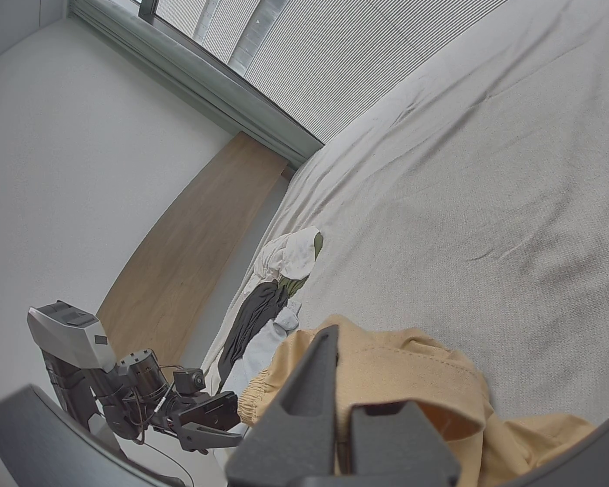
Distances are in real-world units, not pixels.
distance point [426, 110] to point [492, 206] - 15 inches
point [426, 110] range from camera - 18 inches
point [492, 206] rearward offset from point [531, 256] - 2 inches
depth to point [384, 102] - 31 inches
